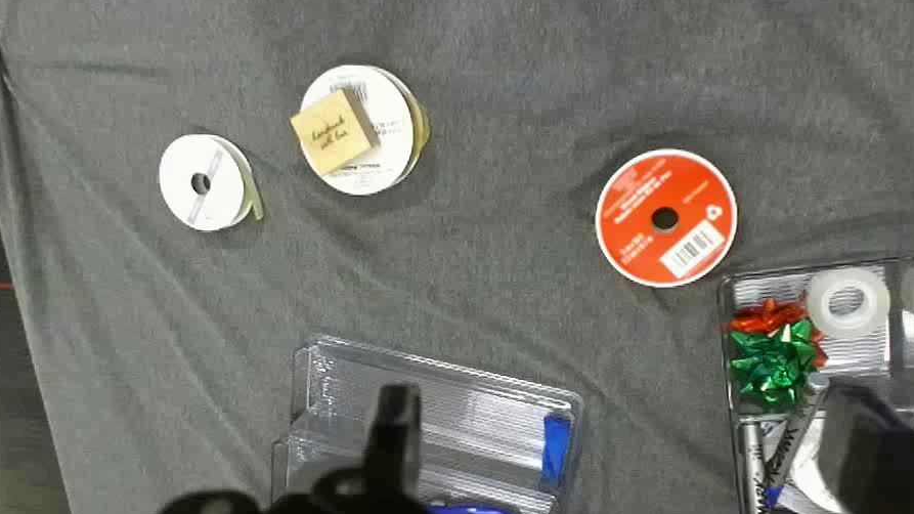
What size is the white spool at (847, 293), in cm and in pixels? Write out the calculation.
Physical span ≈ 5.2 cm
Edge pixels: (847, 267), (847, 338)
Span in pixels = 338 − 267 = 71 px
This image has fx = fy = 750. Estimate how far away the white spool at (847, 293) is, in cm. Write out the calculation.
Distance = focal length × physical span ÷ span in pixels = 750 × 5.2 ÷ 71 = 54.9 cm
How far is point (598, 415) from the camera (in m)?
0.644
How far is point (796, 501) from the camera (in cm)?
59.8
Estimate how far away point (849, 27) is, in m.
0.504
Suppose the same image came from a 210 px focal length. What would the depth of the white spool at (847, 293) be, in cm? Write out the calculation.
Distance = focal length × physical span ÷ span in pixels = 210 × 5.2 ÷ 71 = 15.4 cm
